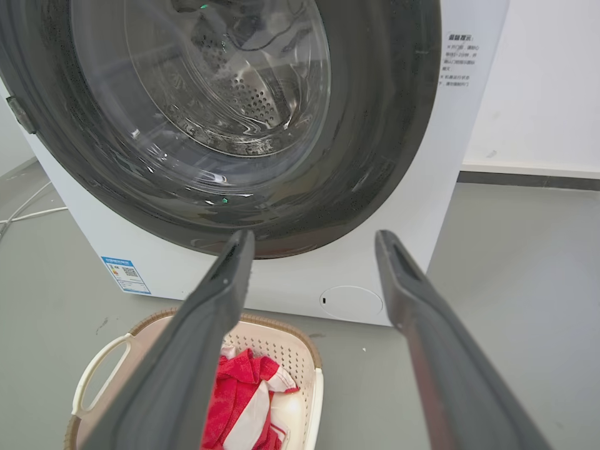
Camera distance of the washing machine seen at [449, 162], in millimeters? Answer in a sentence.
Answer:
The range from the camera to the washing machine seen at [449, 162] is 361 mm.
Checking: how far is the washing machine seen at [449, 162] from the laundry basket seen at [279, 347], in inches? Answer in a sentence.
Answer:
The direct distance between the washing machine seen at [449, 162] and the laundry basket seen at [279, 347] works out to 14.7 in.
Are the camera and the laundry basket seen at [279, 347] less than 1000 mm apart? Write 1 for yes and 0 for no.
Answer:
1
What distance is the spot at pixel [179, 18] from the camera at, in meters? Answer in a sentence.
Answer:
From the lens, the spot at pixel [179, 18] is about 0.355 m away.
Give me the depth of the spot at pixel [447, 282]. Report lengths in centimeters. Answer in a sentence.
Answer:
The estimated depth of the spot at pixel [447, 282] from the camera is 70.0 cm.
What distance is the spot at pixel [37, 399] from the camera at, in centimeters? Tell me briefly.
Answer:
The depth of the spot at pixel [37, 399] is 56.7 cm.
